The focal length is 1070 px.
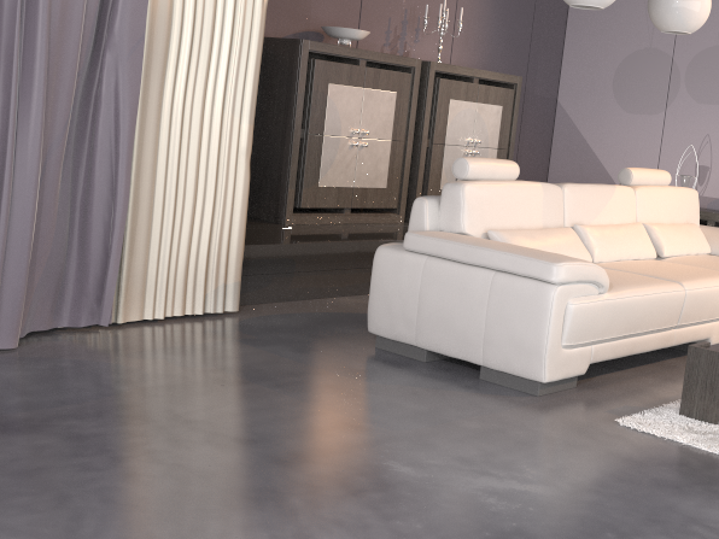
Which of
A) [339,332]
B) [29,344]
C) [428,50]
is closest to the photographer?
[29,344]

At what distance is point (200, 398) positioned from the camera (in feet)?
12.0

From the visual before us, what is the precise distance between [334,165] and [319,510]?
3885mm

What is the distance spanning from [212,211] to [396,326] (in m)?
1.01

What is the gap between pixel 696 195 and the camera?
628 centimetres

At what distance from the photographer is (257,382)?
3909 millimetres

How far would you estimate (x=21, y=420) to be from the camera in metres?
3.24

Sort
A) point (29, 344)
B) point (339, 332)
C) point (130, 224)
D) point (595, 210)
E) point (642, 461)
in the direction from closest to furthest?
point (642, 461)
point (29, 344)
point (130, 224)
point (339, 332)
point (595, 210)

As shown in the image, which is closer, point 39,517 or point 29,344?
point 39,517

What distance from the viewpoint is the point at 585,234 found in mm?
5185

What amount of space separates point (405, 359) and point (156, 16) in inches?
69.5

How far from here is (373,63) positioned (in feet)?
22.2

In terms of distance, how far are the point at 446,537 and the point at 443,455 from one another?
64 centimetres

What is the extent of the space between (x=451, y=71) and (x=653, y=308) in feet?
9.93

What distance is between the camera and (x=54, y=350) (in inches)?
161

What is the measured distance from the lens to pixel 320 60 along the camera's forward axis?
620 centimetres

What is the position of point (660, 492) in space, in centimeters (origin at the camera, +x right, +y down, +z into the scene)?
(89, 66, 314)

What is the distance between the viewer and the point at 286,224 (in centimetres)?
626

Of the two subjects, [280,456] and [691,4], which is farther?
[691,4]

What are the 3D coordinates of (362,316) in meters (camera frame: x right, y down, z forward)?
(0.02, 0.23, 5.32)

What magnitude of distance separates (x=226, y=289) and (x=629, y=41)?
15.5ft

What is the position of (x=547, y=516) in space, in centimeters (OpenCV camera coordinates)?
(50, 66, 286)

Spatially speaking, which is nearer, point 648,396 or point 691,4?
point 648,396
